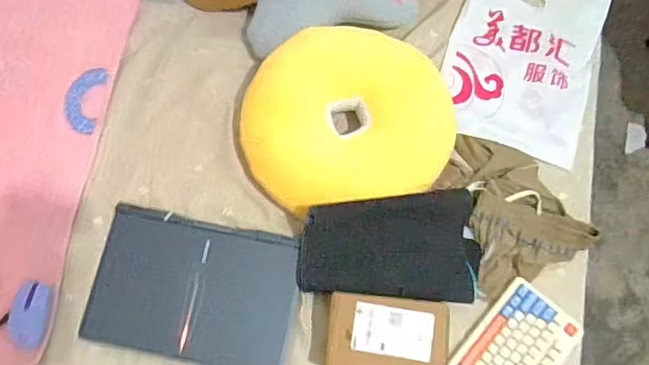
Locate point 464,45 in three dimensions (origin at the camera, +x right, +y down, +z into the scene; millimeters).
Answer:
(280, -272, 1046)

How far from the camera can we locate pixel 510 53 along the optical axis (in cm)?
104.5

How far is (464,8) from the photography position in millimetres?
1050

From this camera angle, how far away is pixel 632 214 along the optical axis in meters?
1.453

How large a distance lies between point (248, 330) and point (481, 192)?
491mm

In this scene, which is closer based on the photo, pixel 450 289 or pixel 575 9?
pixel 450 289

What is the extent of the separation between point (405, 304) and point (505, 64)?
52.1cm

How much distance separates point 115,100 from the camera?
1.020 meters

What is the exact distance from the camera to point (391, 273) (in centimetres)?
90.8

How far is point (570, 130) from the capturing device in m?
0.994

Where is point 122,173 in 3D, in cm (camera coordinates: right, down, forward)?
(-38.6, -1.7, 97.4)

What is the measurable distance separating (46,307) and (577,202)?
3.248 ft

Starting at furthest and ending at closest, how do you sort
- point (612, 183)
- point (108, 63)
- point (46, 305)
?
point (612, 183)
point (108, 63)
point (46, 305)

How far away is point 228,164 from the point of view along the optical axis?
38.71 inches

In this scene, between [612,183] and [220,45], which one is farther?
[612,183]

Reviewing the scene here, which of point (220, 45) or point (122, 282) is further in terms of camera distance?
point (220, 45)

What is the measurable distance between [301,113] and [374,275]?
325 mm

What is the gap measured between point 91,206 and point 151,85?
26.7 cm

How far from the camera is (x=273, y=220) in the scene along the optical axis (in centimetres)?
94.8

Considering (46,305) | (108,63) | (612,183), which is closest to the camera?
(46,305)

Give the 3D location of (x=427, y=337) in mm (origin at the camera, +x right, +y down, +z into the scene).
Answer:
(168, 255, 837)

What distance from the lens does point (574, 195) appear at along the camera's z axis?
97.6cm

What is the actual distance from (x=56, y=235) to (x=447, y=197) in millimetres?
722
